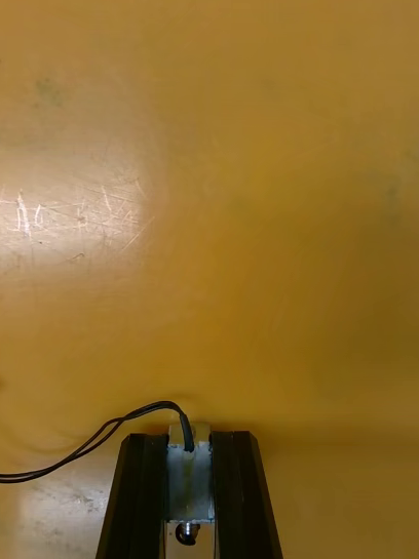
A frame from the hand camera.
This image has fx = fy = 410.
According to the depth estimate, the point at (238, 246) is 98 mm from the camera.
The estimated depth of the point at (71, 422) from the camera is 106 mm.
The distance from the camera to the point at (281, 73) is 91 mm.
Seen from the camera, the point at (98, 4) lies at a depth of 89 mm.
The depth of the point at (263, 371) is 102 mm.
